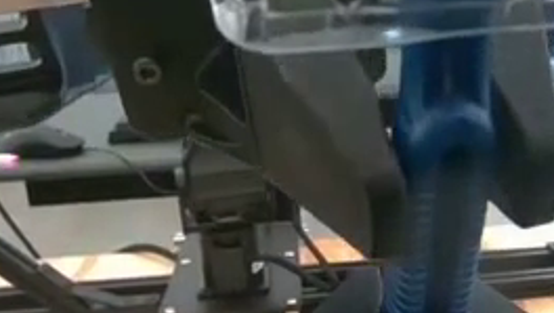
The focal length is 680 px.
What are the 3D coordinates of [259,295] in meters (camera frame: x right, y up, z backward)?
(-0.014, -0.125, -0.615)

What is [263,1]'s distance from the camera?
2.52 inches

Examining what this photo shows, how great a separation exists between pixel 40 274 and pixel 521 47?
0.599m

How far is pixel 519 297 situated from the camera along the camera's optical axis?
61.6 cm

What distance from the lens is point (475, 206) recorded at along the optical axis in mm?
75

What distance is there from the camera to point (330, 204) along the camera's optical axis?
83 millimetres

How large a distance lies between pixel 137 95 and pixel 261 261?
1.683ft

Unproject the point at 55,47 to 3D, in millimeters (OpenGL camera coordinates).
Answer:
(-45, 23, -149)

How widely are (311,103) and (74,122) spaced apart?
1.088 m

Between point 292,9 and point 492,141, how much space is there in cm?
2.6

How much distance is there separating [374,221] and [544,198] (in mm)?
19

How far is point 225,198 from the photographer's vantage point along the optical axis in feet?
1.957

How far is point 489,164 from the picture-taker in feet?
0.240

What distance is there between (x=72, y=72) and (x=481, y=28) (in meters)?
0.111

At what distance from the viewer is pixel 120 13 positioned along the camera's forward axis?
12.4 centimetres

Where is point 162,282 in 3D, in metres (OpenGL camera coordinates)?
(-0.108, -0.123, -0.672)

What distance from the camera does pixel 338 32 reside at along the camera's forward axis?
0.066m

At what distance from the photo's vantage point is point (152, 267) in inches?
29.21
